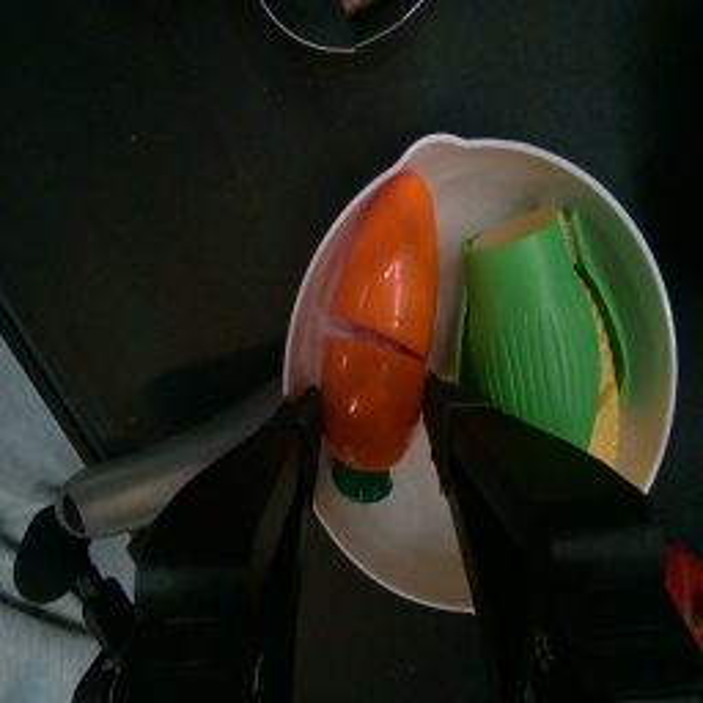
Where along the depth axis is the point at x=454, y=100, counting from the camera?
14.3 centimeters
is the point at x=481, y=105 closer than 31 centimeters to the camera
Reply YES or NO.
YES
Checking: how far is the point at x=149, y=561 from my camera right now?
7.1 centimeters
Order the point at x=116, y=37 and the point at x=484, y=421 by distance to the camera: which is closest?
the point at x=484, y=421
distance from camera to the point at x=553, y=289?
11.8 centimeters
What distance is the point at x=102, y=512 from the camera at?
16.7 centimeters
